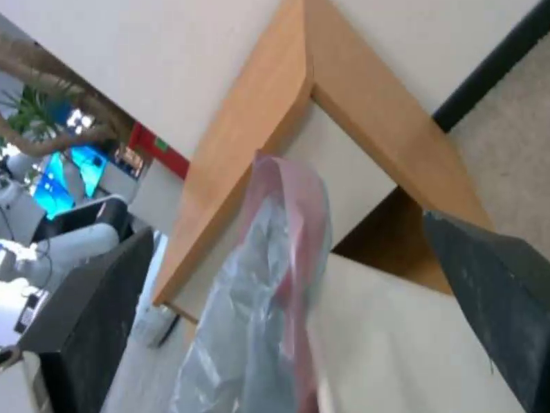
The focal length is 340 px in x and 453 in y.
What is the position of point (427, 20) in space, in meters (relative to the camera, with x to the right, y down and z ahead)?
(0.317, -0.290, 0.696)

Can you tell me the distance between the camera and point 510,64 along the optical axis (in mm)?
725

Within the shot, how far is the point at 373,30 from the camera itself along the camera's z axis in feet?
2.30

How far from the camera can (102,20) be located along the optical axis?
66.4 centimetres

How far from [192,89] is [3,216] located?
5.075ft

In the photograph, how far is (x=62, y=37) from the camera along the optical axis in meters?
0.68

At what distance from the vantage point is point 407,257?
65.7cm

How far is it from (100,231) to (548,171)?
1976 millimetres

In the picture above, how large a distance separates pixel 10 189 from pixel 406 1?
198.3 cm

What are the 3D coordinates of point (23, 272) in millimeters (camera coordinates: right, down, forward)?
(-1226, 242, 1587)

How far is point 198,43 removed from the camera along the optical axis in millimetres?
696

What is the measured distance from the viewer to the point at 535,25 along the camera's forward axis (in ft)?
2.28

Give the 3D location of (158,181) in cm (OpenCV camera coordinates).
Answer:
(-40.9, -6.8, 116.0)

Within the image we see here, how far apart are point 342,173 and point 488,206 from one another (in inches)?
14.83

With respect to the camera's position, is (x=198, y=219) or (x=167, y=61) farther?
(x=167, y=61)

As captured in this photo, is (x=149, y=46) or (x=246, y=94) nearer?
(x=246, y=94)

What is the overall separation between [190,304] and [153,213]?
0.72 meters

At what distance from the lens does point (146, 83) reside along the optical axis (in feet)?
2.42

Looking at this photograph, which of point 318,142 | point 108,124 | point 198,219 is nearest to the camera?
point 318,142

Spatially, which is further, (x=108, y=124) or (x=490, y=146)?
(x=108, y=124)

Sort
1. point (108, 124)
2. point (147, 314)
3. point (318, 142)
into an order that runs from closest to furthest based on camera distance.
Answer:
point (318, 142)
point (108, 124)
point (147, 314)

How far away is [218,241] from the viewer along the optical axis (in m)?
0.50

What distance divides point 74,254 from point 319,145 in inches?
72.30
